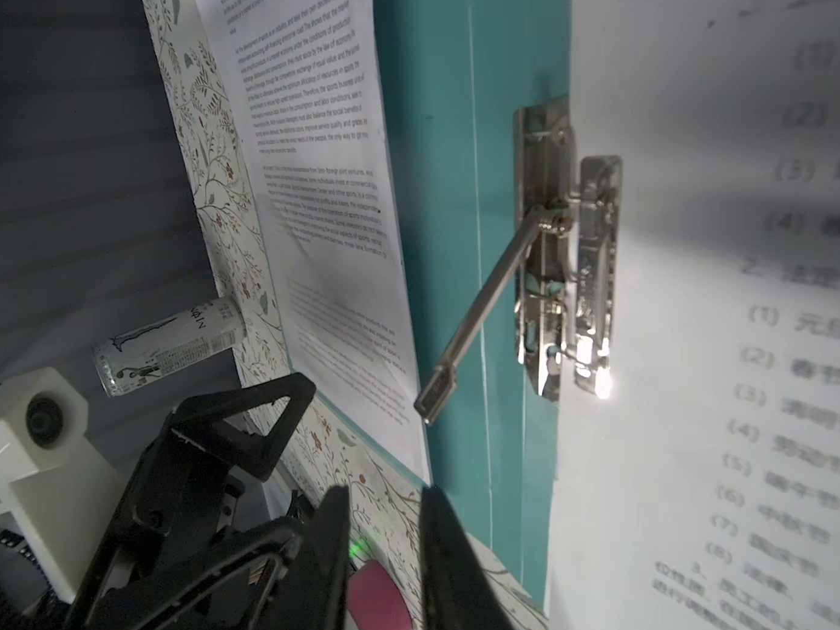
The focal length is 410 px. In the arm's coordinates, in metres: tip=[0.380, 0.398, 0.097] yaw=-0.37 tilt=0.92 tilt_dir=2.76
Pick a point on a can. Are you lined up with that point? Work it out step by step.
Can: pixel (141, 355)
Going straight down, the gripper lands at: (567, 367)
Gap right in the picture ≈ -0.374 m
Gap up in the picture ≈ -0.169 m (as if seen from straight overhead; perspective puts the point's pixel above the landing spot)
Picture right, in the arm's axes = (cos(yaw), sin(yaw)) = (cos(-0.37), sin(-0.37)) = (0.932, -0.362)
Picture up, in the arm's axes = (-sin(yaw), cos(yaw)) = (0.362, 0.932)
Move = gap right × picture right + gap up × picture up = -0.374 × (0.932, -0.362) + (-0.169) × (0.362, 0.932) = (-0.410, -0.022) m
Goal = tip + move = (0.380, 0.398) + (-0.410, -0.022) = (-0.030, 0.376) m
Distance to move = √((-0.410)² + (-0.022)²) = 0.411 m
Lined up (within 0.02 m)? 0.411 ≥ 0.02, so no
